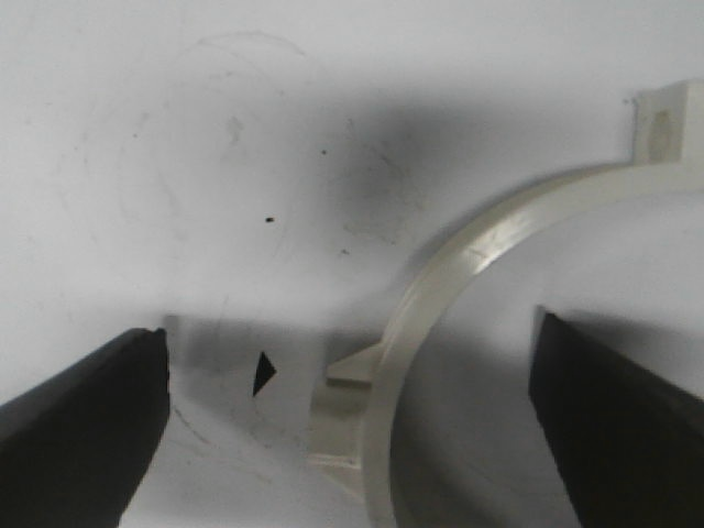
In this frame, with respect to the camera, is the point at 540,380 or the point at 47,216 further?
the point at 47,216

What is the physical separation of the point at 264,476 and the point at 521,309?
75 mm

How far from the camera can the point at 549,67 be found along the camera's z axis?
120 millimetres

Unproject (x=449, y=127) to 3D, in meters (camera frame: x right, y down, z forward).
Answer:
(0.022, -0.025, 0.122)

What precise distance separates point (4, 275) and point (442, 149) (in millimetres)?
111

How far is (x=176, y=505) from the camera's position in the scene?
136mm

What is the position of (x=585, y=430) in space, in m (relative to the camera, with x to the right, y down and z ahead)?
(0.038, 0.032, 0.090)

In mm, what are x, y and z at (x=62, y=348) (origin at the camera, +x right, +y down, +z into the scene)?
(-72, 27, 134)

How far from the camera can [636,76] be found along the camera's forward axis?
11.9cm

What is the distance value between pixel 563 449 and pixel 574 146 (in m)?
0.064

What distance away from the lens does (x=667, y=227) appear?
12.1 centimetres

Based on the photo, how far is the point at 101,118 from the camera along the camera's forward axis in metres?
0.128

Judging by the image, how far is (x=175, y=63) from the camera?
12.6 centimetres

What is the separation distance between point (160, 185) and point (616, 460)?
10.8 cm

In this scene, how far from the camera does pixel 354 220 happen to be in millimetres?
126

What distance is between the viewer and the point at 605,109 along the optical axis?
12.0 centimetres

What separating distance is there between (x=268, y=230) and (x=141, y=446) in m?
0.053

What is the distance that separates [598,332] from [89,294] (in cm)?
12.1

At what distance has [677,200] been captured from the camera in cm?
12.1

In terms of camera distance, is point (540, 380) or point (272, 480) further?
point (272, 480)
